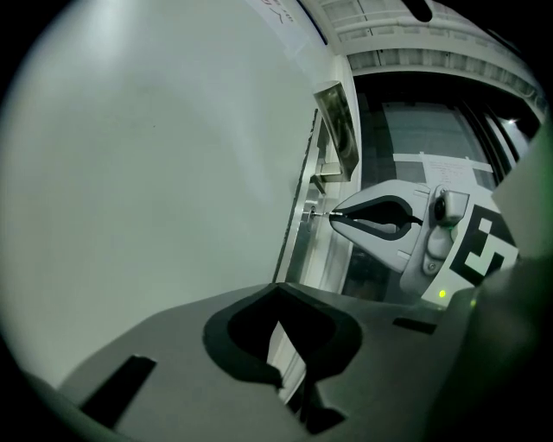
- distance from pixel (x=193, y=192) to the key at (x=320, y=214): 18.2 centimeters.
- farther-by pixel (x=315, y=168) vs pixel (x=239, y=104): 8.4 centimeters.
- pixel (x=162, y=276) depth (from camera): 6.2 centimeters.
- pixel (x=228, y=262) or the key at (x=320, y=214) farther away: The key at (x=320, y=214).
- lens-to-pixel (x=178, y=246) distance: 7.0 centimeters.
